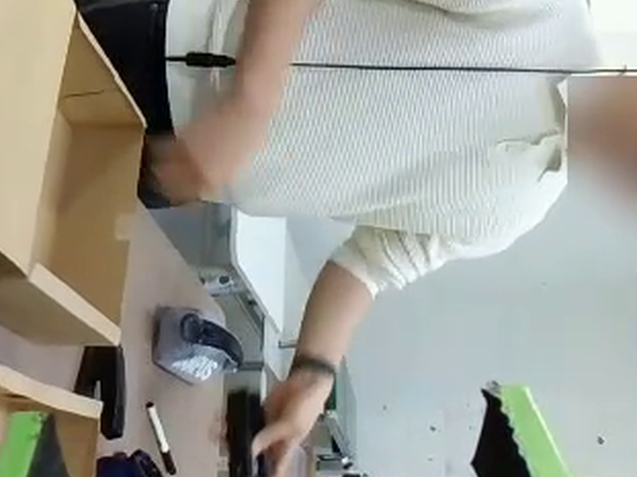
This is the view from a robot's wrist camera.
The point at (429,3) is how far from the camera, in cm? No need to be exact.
Estimated at 86 cm.
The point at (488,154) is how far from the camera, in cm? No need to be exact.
Estimated at 93 cm.
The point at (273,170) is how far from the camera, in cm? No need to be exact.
Estimated at 96 cm.
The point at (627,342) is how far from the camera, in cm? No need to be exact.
Estimated at 374 cm.
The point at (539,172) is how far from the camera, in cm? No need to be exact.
Estimated at 94 cm.
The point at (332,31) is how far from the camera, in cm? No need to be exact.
Estimated at 88 cm.
